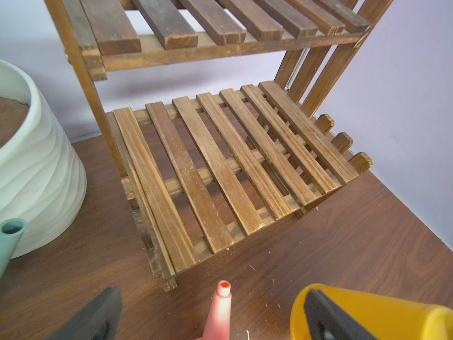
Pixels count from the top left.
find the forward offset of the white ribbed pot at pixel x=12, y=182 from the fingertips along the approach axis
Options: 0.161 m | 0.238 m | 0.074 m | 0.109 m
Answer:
0.109 m
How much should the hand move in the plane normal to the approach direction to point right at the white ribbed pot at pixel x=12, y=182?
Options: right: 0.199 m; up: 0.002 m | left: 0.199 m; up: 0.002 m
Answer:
left: 0.199 m; up: 0.002 m
